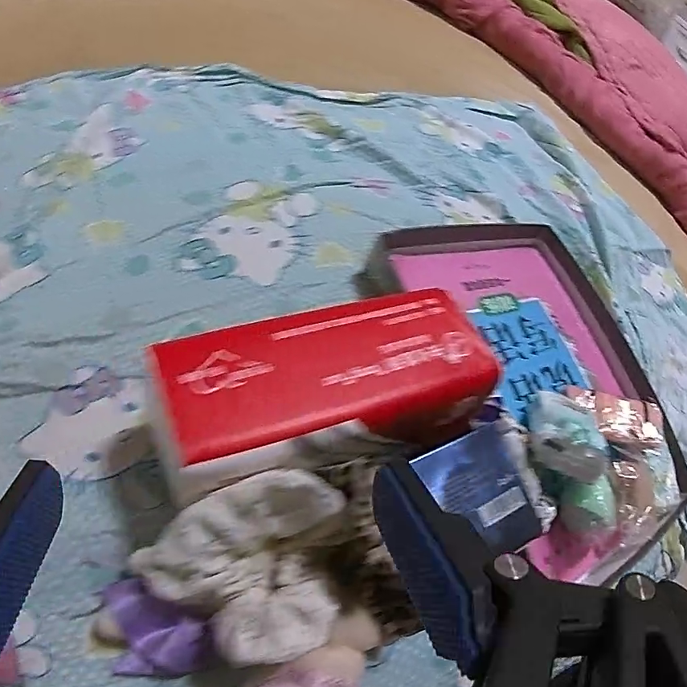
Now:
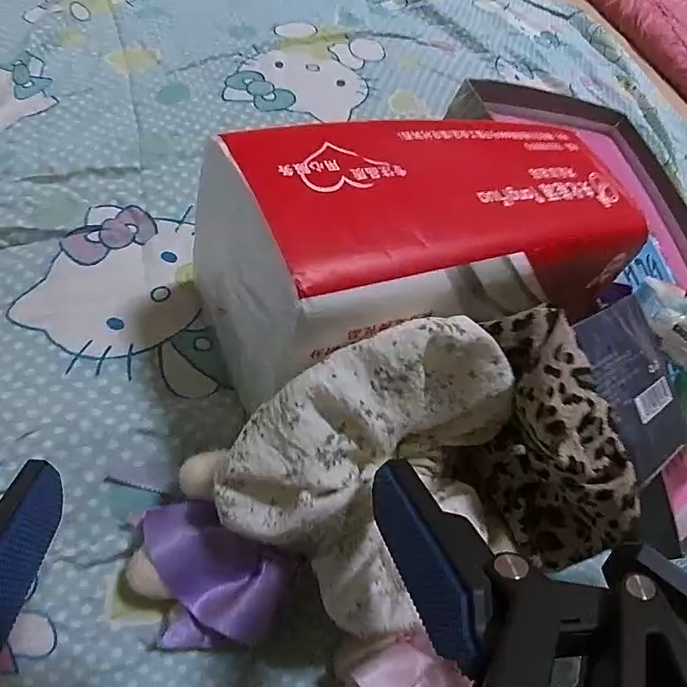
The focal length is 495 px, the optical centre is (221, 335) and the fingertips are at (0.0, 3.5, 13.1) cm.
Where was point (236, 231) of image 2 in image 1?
[159, 409]
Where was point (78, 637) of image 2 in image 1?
[65, 664]
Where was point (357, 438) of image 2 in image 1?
[229, 543]
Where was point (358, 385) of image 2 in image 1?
[223, 513]
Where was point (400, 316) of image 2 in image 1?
[257, 469]
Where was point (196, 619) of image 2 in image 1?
[141, 652]
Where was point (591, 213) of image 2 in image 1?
[433, 373]
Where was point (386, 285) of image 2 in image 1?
[243, 454]
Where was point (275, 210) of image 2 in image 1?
[177, 404]
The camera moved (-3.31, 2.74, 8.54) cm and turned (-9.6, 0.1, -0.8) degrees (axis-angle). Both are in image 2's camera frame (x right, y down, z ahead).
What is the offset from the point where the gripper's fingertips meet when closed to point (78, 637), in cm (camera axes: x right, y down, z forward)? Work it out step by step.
Same point in image 1: (65, 664)
Lens distortion: too large to triangulate
Estimated depth ~ 14.0 cm
Right of the camera ~ -4.8 cm
Down from the camera ~ 10.2 cm
From the fingertips = (right, down, depth) - fingertips = (-4.8, 10.2, 14.0) - (0.0, 3.5, 13.1) = (-4.8, 6.7, 0.9) cm
Between the fingers? no
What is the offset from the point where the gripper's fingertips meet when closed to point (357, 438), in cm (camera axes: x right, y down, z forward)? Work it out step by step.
Same point in image 1: (229, 543)
Lens distortion: small
Corrected for the turn = (229, 543) rotated by (9.6, -0.1, 0.8) degrees = (226, 451)
Disparity in x = 226 - 357 = -131 px
Pixels from centre = 226 - 221 = 5 px
Depth = (focal length * move right - pixels from centre * move ahead) / disparity = (495 * (-3.31) - 5 * 8.54) / (-131) = (-1638.45 - 42.7) / (-131) = -1681.15 / (-131) = 12.8 cm
Right of the camera ~ 3.7 cm
Down from the camera ~ 2.8 cm
From the fingertips = (right, down, depth) - fingertips = (3.7, 2.8, 12.8) - (0.0, 3.5, 13.1) = (3.7, -0.7, -0.3) cm
Between the fingers? maybe
